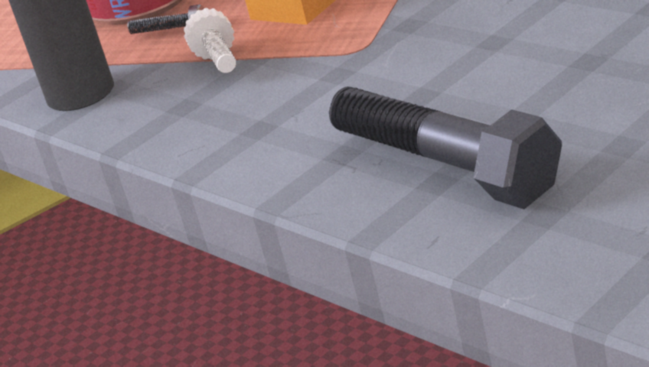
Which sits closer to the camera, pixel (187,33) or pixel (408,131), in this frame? pixel (408,131)
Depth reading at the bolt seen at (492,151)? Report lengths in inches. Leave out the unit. 16.4
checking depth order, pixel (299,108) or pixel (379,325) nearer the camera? pixel (299,108)
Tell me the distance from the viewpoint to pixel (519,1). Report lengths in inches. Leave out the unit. 21.5
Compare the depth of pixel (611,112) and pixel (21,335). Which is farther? pixel (21,335)
